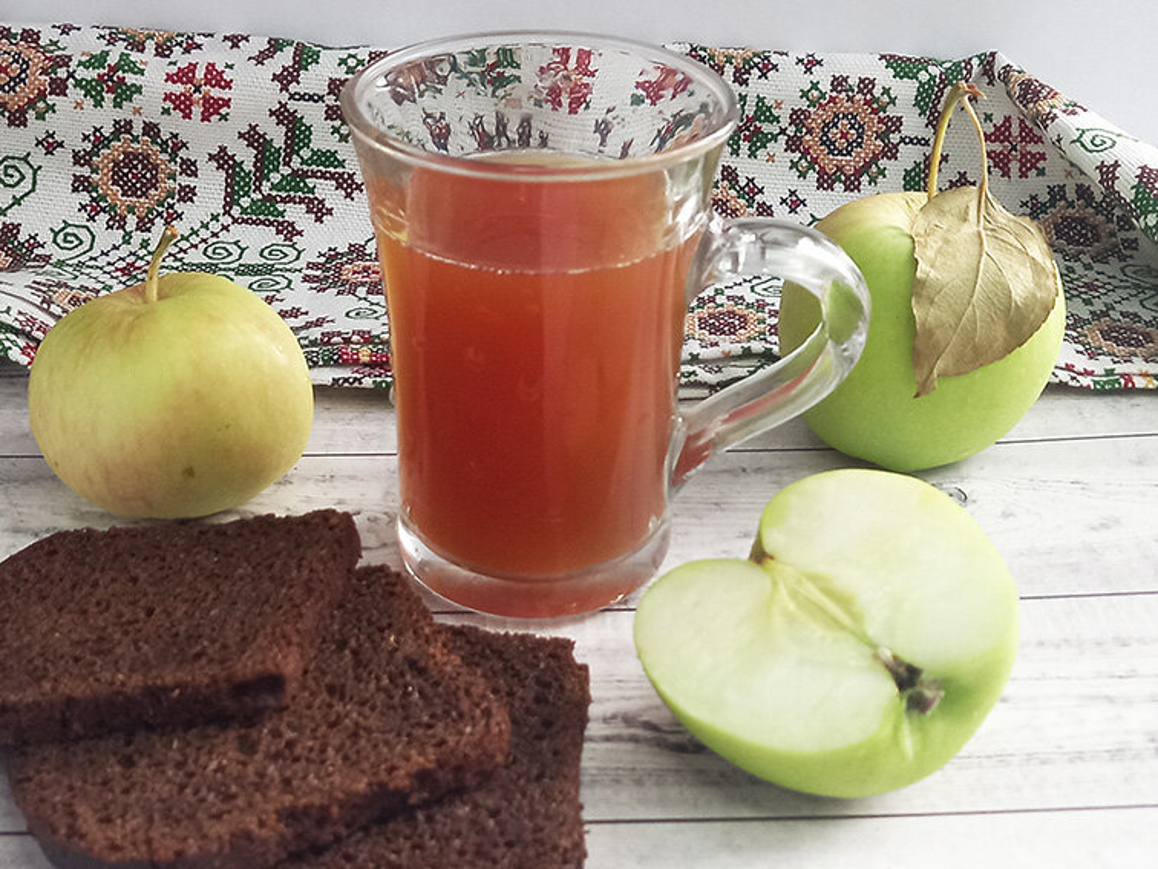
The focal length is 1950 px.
(1) Say which is nearer to the lens: the glass rim at (535, 170) or the glass mug handle at (801, 362).
Solution: the glass rim
(2) Which has more distance from the camera: the spot at pixel (13, 55) or the glass mug at (562, 304)?
Solution: the spot at pixel (13, 55)
(3) Tell me the distance from the camera to the green apple at (838, 635). Use millimetres. No need to be exact.
Solution: 379 millimeters
(4) Work out whether the spot at pixel (860, 71) or the spot at pixel (547, 295) is the more distant one.
Solution: the spot at pixel (860, 71)
(5) distance from camera to the dried brown leaf at (974, 284)? Use millimetres. No need to be exact.
Solution: 459 millimeters
(6) distance camera the mug base at (533, 589)
Use millimetres. No need to be exact.
Solution: 432 millimeters
(7) camera to the spot at pixel (88, 682) distance pls
Use millimetres. No need to be exact.
Solution: 387 millimeters
